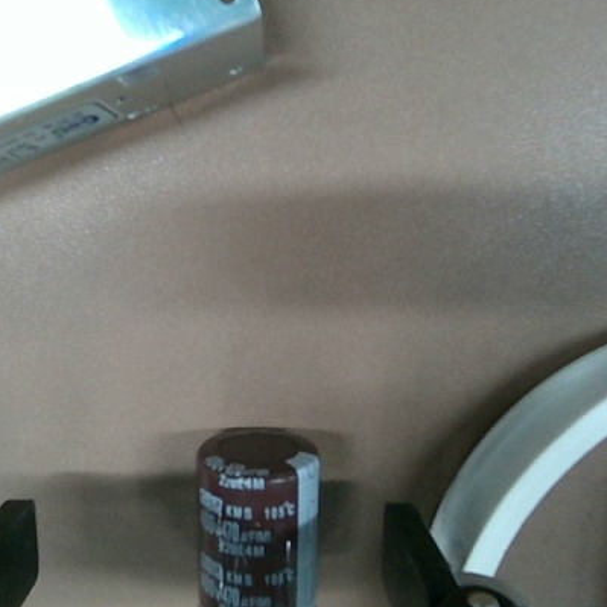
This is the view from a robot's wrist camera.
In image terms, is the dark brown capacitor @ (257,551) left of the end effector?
nope
